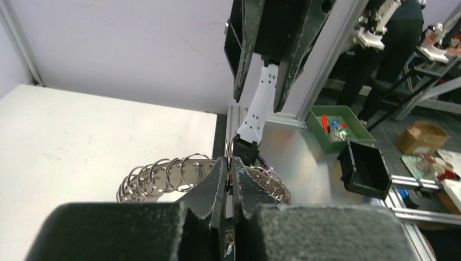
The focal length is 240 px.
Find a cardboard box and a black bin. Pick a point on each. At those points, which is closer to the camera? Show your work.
Cardboard box: at (423, 138), depth: about 212.9 cm
Black bin: at (365, 178), depth: about 78.2 cm
Comparison: 78.2 < 212.9
Answer: black bin
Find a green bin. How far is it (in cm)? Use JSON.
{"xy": [340, 113], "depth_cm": 99.5}
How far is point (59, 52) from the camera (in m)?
0.789
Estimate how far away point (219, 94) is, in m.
0.885
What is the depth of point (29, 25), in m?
0.732
